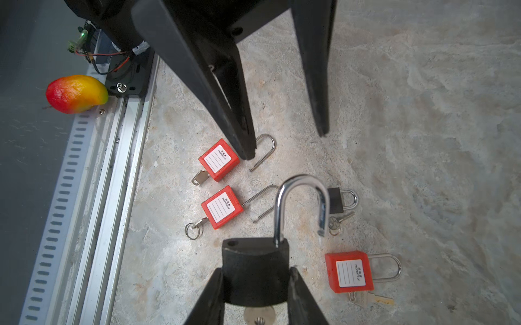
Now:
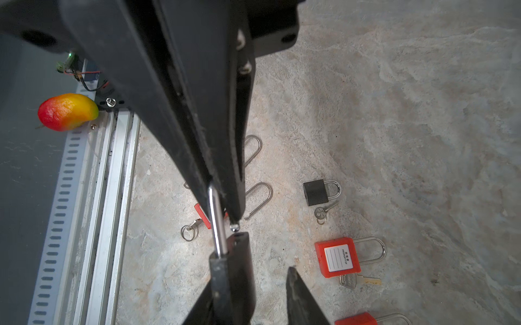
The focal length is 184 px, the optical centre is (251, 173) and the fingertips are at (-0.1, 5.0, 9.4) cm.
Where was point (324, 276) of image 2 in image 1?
[333, 290]
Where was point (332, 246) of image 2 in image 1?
[344, 260]
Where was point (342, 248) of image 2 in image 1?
[355, 263]
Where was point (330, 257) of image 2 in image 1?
[342, 271]
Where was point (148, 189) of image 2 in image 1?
[154, 182]
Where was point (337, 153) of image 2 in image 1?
[356, 161]
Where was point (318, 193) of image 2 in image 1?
[333, 201]
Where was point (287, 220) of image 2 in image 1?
[298, 227]
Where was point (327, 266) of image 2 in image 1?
[337, 281]
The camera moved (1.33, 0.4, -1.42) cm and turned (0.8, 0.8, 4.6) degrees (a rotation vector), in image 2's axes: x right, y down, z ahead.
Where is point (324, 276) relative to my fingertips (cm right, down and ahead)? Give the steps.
Match in image 1: (333, 290)
Lens distortion: small
Corrected for the turn = (333, 290) rotated by (-0.8, -0.8, -4.6) degrees = (340, 286)
Disparity in x = 340 - 324 = 16 px
Pixels from centre = 340 - 251 = 89 px
Depth = (focal length × move right - pixels from centre × move ahead) / disparity = (184 × 1.33 - 89 × (-1.42)) / 16 = (244.72 - (-126.38)) / 16 = 371.1 / 16 = 23.2 cm
Right of the camera ≈ 9.3 cm
Down from the camera ≈ 12.1 cm
Offset = (right, down, depth) - fingertips = (9.3, 12.1, 23.2) - (-0.1, 5.0, 9.4) = (9.4, 7.1, 13.8) cm
Would the fingertips close on that exact spot? no
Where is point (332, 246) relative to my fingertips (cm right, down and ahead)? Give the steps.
Match in image 1: (344, 260)
Lens distortion: small
Corrected for the turn = (344, 260) rotated by (-0.8, -0.8, -4.6) degrees = (348, 255)
Disparity in x = 348 - 332 = 16 px
Pixels from centre = 348 - 251 = 97 px
Depth = (focal length × move right - pixels from centre × move ahead) / disparity = (184 × 1.33 - 97 × (-1.42)) / 16 = (244.72 - (-137.74)) / 16 = 382.46 / 16 = 23.9 cm
Right of the camera ≈ 10.5 cm
Down from the camera ≈ 8.8 cm
Offset = (right, down, depth) - fingertips = (10.5, 8.8, 23.9) - (-0.1, 5.0, 9.4) = (10.6, 3.8, 14.5) cm
Would the fingertips close on that exact spot? no
